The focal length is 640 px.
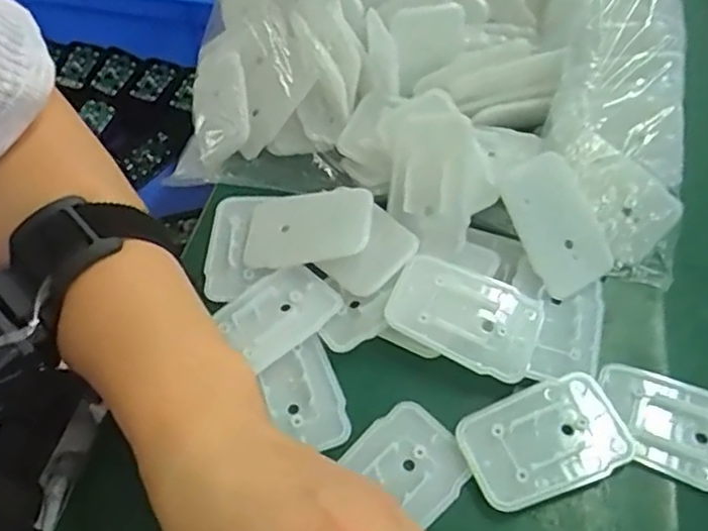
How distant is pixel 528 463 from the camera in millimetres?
264

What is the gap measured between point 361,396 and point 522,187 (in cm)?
12.8

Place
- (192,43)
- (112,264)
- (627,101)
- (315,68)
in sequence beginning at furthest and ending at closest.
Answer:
(192,43), (315,68), (627,101), (112,264)

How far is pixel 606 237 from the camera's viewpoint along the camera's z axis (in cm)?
32.1

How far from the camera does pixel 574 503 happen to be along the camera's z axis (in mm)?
266

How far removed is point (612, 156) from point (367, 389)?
16.5cm

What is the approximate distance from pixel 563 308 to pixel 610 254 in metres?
0.040

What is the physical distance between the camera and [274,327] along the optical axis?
1.009 feet

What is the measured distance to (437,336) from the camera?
292 mm

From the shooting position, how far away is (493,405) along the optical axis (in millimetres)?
282

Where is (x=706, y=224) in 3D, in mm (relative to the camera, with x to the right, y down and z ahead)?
(181, -21, 331)

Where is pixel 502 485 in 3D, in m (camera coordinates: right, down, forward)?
(0.061, 0.090, 0.264)

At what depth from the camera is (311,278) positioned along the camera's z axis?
0.321 meters

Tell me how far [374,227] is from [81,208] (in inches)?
5.42

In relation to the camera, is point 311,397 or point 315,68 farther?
point 315,68

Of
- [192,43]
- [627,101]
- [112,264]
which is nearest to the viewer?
[112,264]

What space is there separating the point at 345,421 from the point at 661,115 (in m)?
0.215

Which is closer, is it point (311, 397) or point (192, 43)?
point (311, 397)

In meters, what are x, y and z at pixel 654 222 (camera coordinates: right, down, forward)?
(0.149, -0.021, 0.319)

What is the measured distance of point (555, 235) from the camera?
0.315m

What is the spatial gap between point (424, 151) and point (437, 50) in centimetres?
7.8

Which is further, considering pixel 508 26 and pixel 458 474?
pixel 508 26

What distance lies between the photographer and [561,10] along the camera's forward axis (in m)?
0.356
